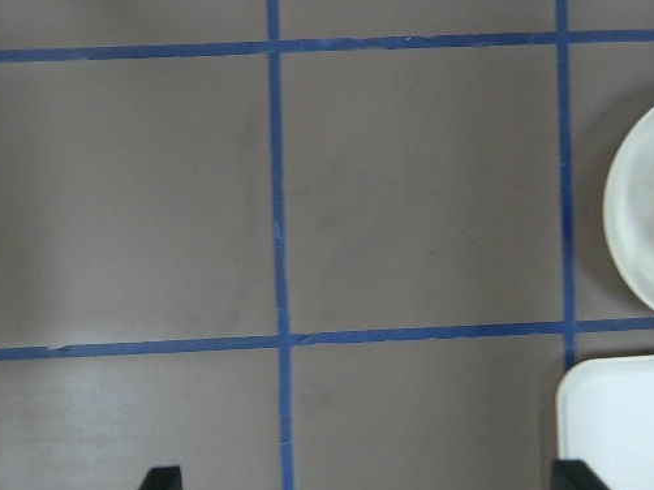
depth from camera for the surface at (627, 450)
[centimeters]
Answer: 50.6 centimetres.
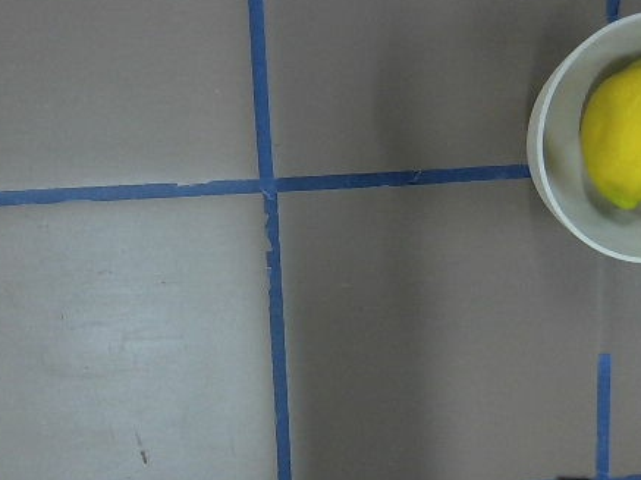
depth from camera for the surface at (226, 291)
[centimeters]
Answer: 47.6 centimetres.
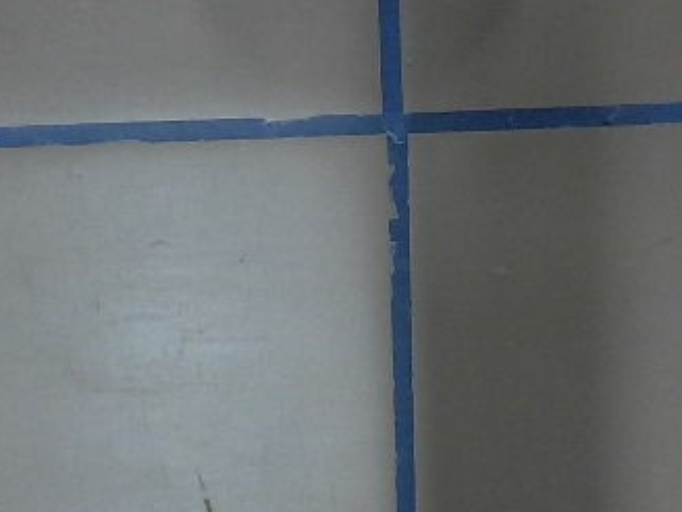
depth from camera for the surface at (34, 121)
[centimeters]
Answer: 46.3 centimetres.
